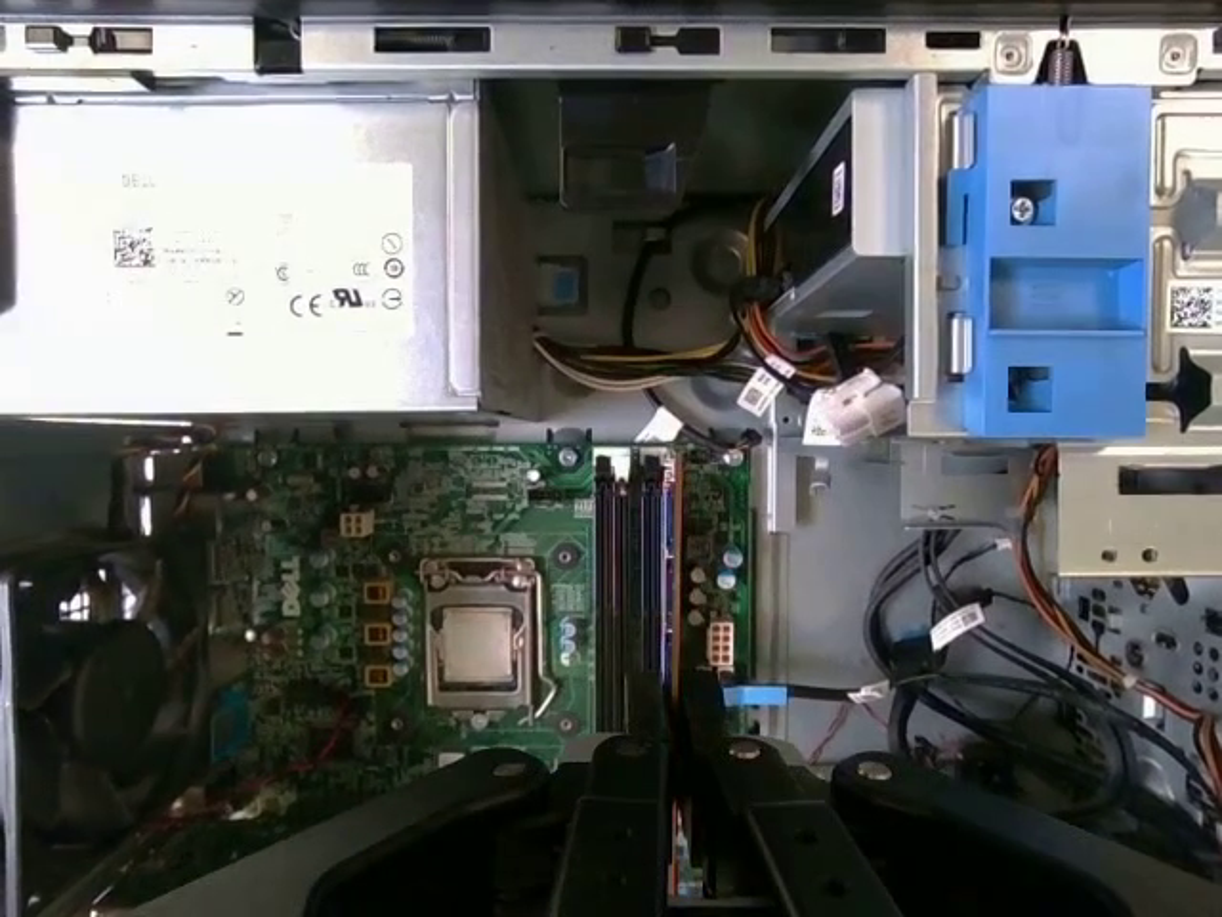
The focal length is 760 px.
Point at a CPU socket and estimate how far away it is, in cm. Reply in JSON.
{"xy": [482, 600], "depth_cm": 32.9}
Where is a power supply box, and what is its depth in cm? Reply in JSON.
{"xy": [235, 249], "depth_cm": 18.6}
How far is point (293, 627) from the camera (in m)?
0.334
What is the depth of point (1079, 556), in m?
0.185
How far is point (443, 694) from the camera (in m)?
0.329
